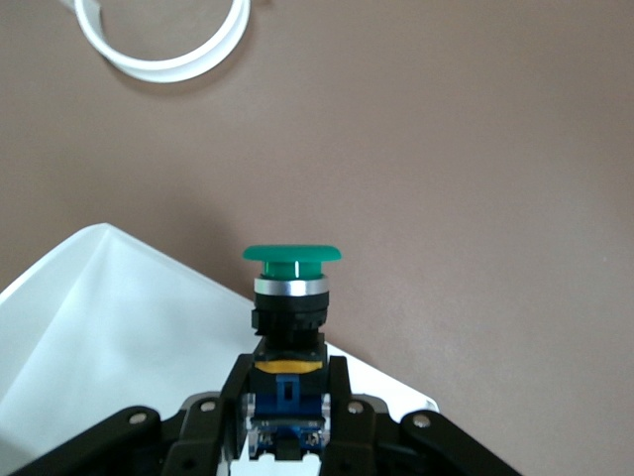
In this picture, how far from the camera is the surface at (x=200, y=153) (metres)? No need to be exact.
Estimated at 0.36 m.
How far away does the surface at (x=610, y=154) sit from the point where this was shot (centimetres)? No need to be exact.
The depth is 35 cm.
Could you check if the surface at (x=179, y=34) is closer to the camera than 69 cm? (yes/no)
yes
